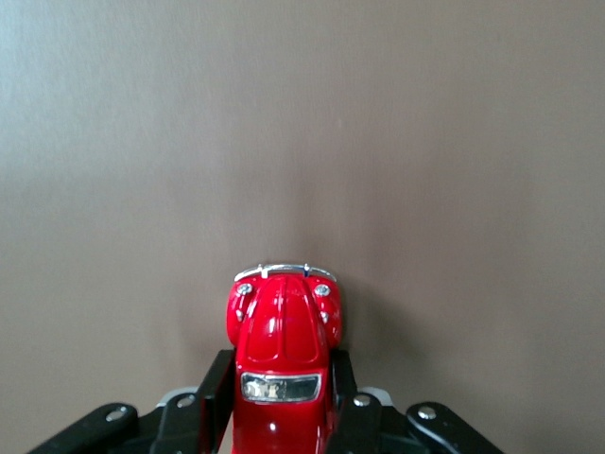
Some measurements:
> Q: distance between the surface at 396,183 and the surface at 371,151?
1.7 cm
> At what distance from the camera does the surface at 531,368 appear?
16.4 cm
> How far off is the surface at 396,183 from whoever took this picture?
15.7 cm
